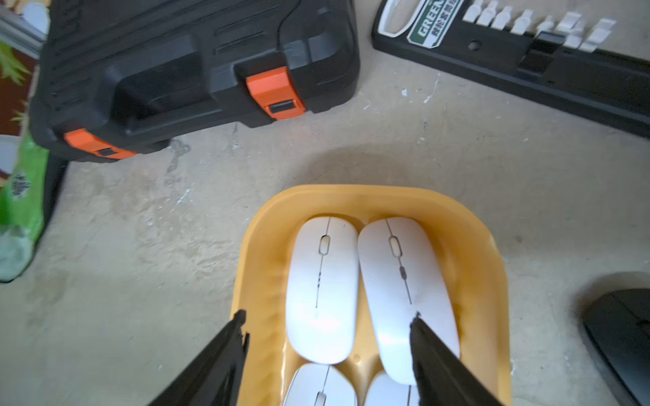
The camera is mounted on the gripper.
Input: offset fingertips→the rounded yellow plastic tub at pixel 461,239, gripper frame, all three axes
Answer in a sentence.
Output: Relative to the jaws and in their own frame, the rounded yellow plastic tub at pixel 461,239 is 4 inches right, 0 inches up and 2 inches forward.
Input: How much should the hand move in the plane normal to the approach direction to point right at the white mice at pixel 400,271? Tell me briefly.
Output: The gripper should go 2 inches right and 1 inch down.
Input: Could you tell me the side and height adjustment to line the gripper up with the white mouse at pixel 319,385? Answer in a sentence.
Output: Getting the TCP in line with the white mouse at pixel 319,385 takes 0 inches left and 4 inches down.
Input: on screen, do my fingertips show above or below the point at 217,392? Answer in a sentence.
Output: In the picture, the fingertips are above the point at 217,392.
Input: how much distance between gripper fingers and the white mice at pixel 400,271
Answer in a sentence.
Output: The Euclidean distance from the gripper fingertips to the white mice at pixel 400,271 is 4 inches.
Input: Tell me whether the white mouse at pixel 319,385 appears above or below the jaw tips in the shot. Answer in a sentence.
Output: The white mouse at pixel 319,385 appears below the jaw tips in the shot.
